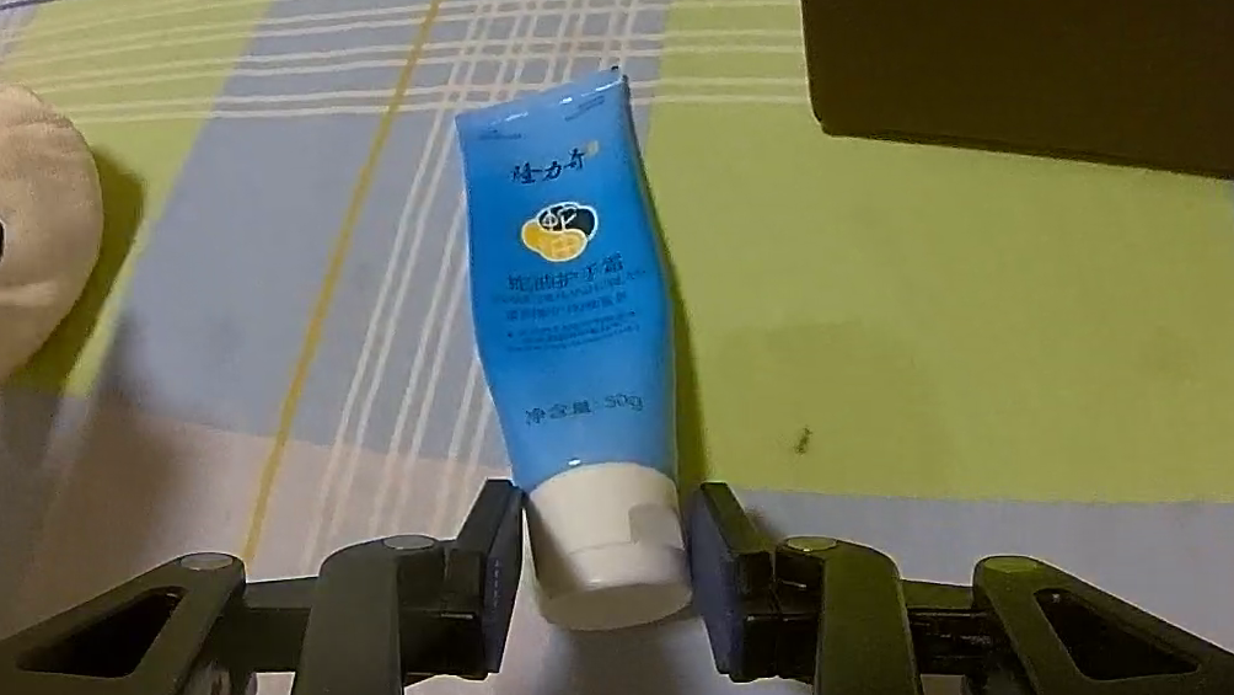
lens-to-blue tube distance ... 17.1 cm
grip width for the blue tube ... 3.4 cm
